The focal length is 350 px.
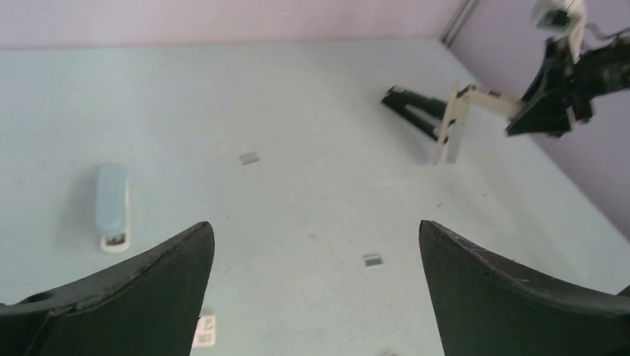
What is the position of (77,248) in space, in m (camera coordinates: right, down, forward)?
(-0.269, 0.079, 0.397)

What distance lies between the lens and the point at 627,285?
597 millimetres

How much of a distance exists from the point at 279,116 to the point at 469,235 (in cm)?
37.4

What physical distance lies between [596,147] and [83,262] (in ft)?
3.02

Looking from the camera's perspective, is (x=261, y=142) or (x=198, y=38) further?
(x=198, y=38)

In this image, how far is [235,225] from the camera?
46.7 centimetres

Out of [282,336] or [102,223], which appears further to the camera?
[282,336]

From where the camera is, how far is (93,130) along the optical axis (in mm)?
494

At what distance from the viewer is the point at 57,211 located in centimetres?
41.5

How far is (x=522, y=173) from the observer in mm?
703

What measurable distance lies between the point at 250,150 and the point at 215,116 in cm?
8.5

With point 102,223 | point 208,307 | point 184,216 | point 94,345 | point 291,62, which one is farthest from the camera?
point 291,62

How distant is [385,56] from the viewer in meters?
0.82

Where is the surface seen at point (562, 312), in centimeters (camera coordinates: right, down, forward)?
(4.4, 2.4, 6.1)

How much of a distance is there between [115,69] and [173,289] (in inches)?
22.93

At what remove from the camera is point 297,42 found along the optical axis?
2.483ft

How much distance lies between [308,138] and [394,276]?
26.2cm

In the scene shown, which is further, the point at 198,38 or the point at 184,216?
the point at 198,38

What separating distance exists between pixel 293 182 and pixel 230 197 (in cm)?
9.7

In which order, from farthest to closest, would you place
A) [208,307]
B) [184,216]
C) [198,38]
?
[198,38] > [184,216] > [208,307]

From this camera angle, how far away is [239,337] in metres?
0.39

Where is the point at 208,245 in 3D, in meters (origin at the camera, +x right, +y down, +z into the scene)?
(-0.043, 0.027, 0.141)

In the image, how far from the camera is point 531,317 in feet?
0.23
